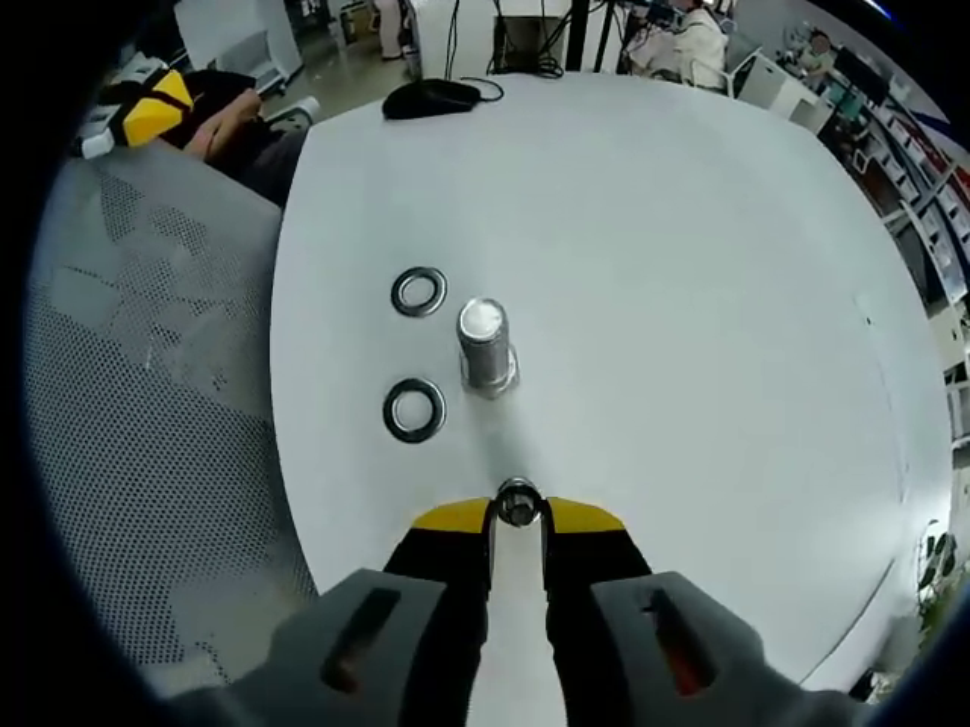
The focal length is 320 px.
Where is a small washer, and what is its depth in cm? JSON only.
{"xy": [422, 386], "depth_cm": 17.2}
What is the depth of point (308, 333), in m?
0.18
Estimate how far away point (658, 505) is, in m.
0.15
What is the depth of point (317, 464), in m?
0.16
